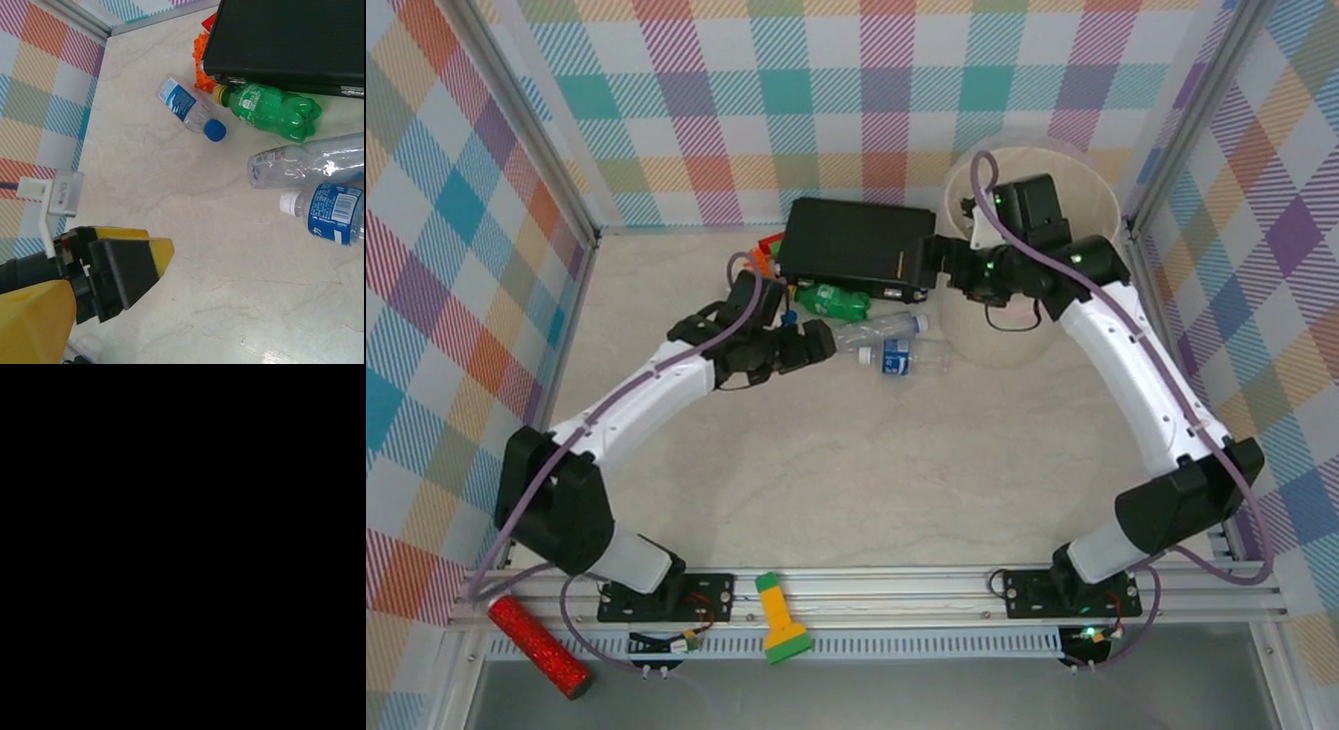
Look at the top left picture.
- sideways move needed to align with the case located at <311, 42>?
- 11.0 centimeters to the right
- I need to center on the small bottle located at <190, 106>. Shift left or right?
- Left
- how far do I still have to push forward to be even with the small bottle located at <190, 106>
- 39.7 centimeters
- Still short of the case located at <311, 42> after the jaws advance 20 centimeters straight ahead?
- Yes
